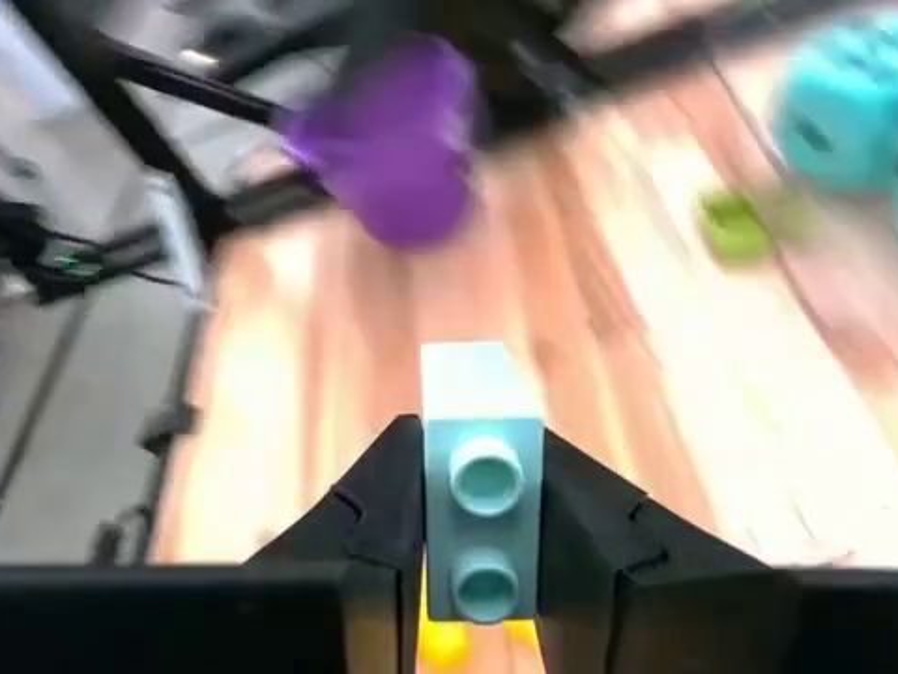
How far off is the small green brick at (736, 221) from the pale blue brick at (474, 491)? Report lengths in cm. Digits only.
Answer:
42.2
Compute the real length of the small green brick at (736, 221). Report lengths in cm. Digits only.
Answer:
6.0
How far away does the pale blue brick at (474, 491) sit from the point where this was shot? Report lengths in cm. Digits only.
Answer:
8.1
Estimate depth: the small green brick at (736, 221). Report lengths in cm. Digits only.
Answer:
42.6
